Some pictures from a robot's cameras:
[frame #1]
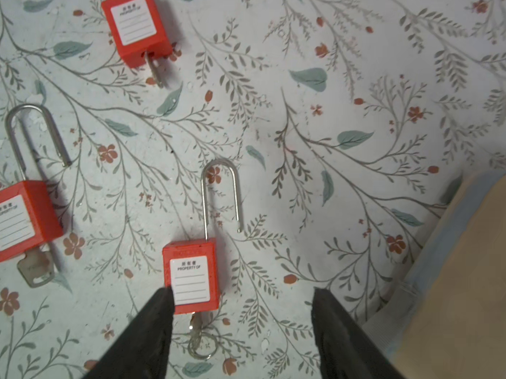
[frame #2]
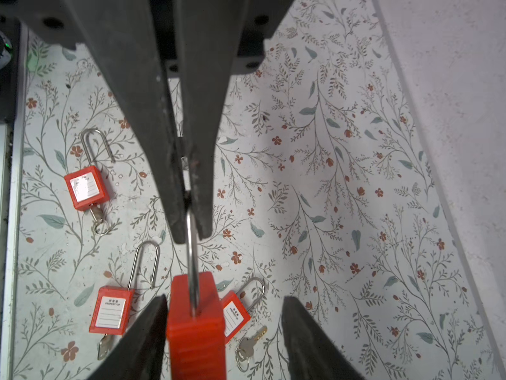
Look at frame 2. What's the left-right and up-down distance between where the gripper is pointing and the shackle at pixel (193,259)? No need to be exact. Move 11 millimeters left and 27 millimeters up to align with the shackle at pixel (193,259).
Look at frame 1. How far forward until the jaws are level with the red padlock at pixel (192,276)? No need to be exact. About 63 millimeters along the axis.
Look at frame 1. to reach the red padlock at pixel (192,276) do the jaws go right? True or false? false
